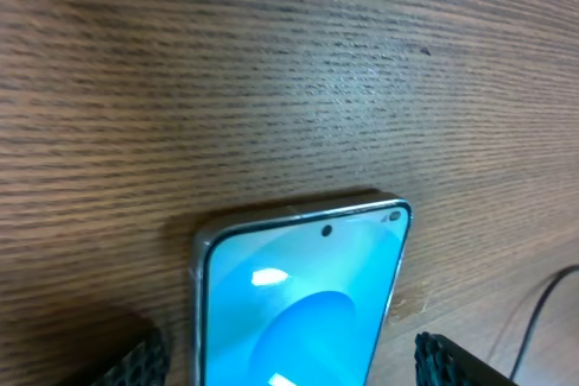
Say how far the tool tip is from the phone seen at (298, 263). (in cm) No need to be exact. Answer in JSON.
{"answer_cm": 2}

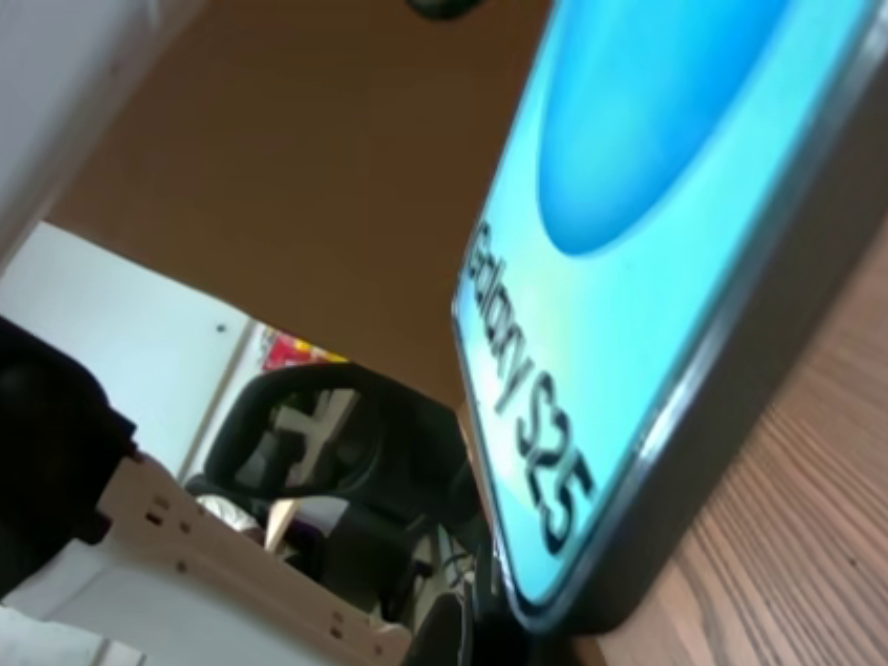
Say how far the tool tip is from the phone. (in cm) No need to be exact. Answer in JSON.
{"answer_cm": 7}

